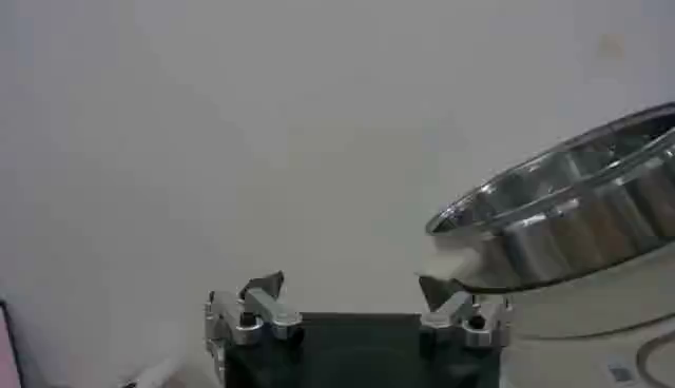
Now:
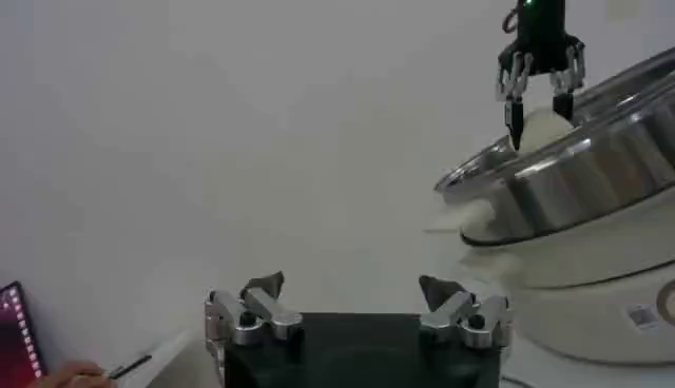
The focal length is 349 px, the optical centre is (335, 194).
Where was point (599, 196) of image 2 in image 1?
[585, 255]
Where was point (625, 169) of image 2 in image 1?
[610, 230]
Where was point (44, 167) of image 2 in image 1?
[41, 185]
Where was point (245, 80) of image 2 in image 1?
[245, 108]
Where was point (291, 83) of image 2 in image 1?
[291, 112]
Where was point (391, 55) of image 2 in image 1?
[390, 88]
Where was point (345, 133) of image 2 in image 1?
[342, 163]
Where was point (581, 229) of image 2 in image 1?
[568, 285]
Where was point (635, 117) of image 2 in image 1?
[619, 181]
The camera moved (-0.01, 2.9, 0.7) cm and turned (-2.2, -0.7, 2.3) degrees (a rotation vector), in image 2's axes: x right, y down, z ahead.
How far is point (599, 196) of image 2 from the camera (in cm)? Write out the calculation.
Match in image 1: (585, 255)
Lens distortion: small
With the camera's turn undone = (585, 255) rotated by (2.2, 0.7, -2.3) degrees = (592, 232)
Shift in y = 232 - 196 = 36 px
Pixels from centre = 232 - 194 = 38 px
Depth = (focal length · move down - pixels from centre · move ahead) / shift = (349 · 2.9 - 38 · 0.7) / 36 = (1012.1 - 26.6) / 36 = 985.5 / 36 = 27.4 cm
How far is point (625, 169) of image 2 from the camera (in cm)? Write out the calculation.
Match in image 1: (610, 230)
Lens distortion: small
With the camera's turn undone = (610, 230) rotated by (2.2, 0.7, -2.3) degrees = (617, 206)
Shift in y = 206 - 169 = 37 px
Pixels from centre = 206 - 194 = 12 px
Depth = (focal length · move down - pixels from centre · move ahead) / shift = (349 · 2.9 - 12 · 0.7) / 37 = (1012.1 - 8.4) / 37 = 1003.7 / 37 = 27.1 cm
